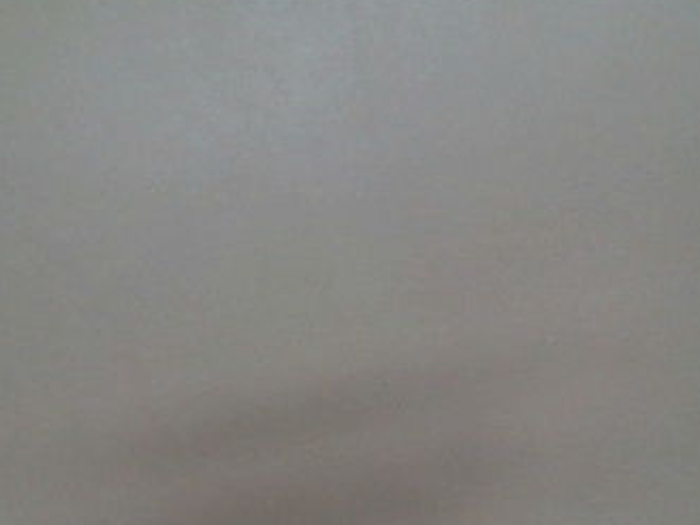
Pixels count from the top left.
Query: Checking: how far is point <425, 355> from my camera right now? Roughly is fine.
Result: Around 60 cm.
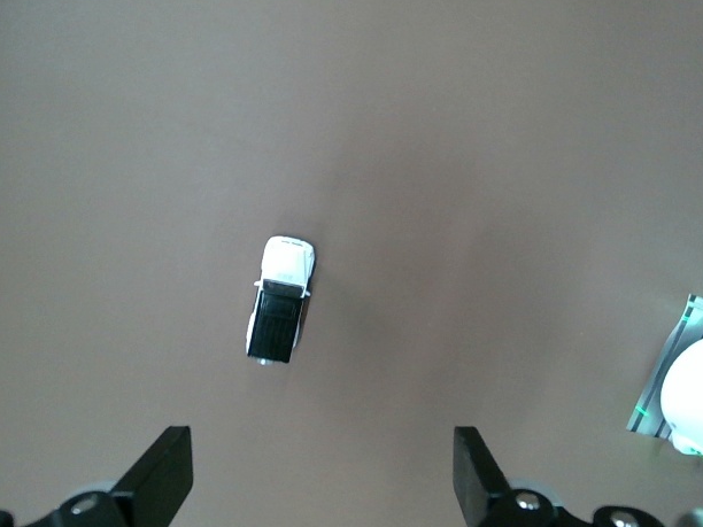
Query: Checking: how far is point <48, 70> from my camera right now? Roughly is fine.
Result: Around 41 cm.
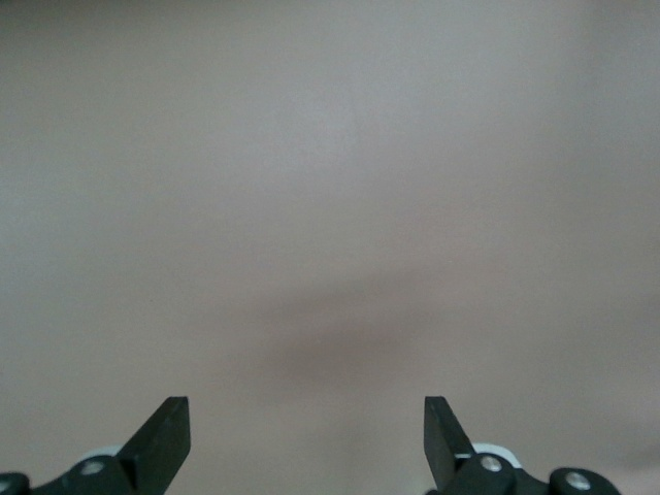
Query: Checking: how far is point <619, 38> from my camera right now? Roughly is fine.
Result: Around 55 cm.
